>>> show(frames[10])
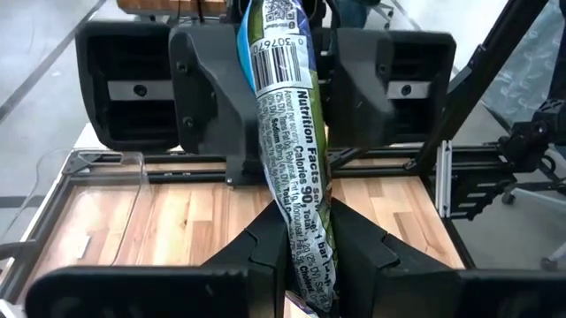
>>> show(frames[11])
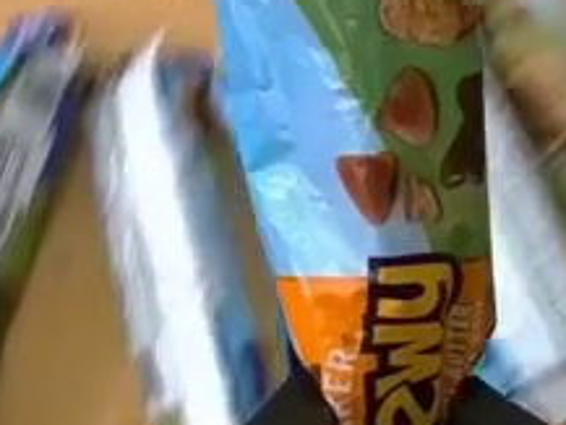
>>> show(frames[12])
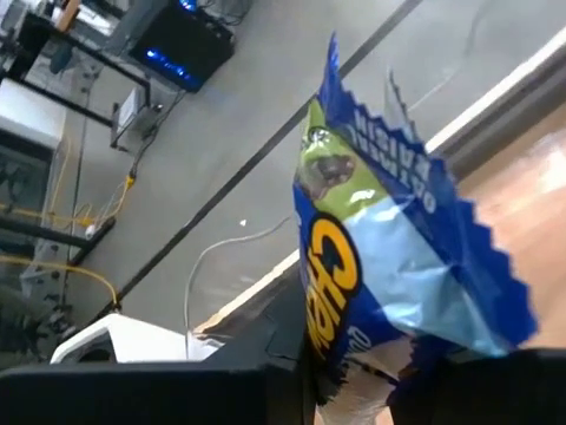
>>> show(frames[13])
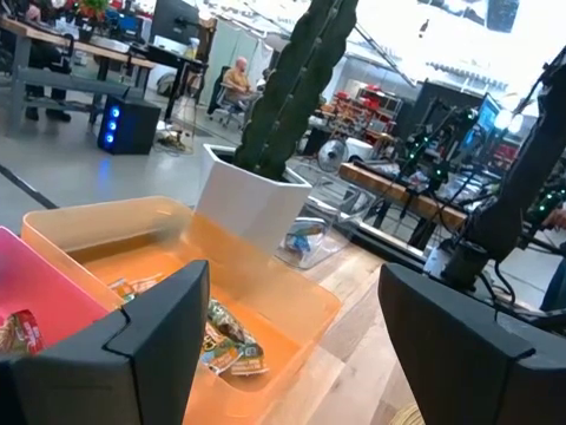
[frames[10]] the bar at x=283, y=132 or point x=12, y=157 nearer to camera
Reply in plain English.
The nearer one is the bar at x=283, y=132.
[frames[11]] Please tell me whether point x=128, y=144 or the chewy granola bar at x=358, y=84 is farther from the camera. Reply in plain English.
Point x=128, y=144 is more distant.
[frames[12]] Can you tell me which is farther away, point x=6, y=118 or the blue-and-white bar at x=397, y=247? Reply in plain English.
Point x=6, y=118 is further away.
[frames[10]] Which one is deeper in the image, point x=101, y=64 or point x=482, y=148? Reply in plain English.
Point x=482, y=148 lies farther out.
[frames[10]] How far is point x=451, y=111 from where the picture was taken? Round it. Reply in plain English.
Looks like 51 centimeters.
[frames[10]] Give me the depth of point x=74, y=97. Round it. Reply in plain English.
205 centimeters or so.
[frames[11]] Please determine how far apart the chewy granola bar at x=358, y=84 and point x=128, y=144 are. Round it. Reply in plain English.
15 centimeters or so.
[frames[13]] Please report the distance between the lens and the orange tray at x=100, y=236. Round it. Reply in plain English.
40 centimeters.
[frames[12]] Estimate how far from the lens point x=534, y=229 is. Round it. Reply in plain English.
The depth is 20 centimeters.
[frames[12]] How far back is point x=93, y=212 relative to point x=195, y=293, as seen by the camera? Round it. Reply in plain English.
My estimate is 130 centimeters.
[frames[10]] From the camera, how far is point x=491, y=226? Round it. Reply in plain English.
Roughly 157 centimeters from the viewpoint.
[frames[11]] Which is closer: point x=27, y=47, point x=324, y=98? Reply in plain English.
point x=324, y=98
